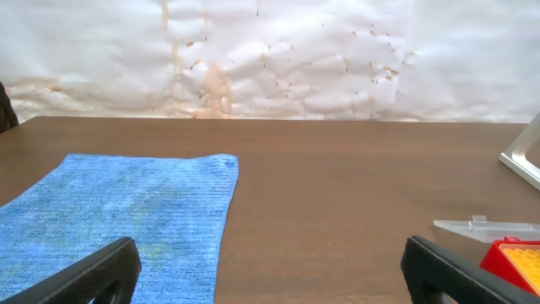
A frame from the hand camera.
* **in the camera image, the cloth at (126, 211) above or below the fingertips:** above
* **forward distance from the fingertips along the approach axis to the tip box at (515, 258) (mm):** 118
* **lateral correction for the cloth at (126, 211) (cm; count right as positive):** -19.3
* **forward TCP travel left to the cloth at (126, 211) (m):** 0.201
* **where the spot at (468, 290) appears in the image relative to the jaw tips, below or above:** below
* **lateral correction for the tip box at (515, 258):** right
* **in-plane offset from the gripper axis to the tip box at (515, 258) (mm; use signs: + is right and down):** (217, 118)
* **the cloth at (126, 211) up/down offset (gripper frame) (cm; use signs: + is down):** 15.3
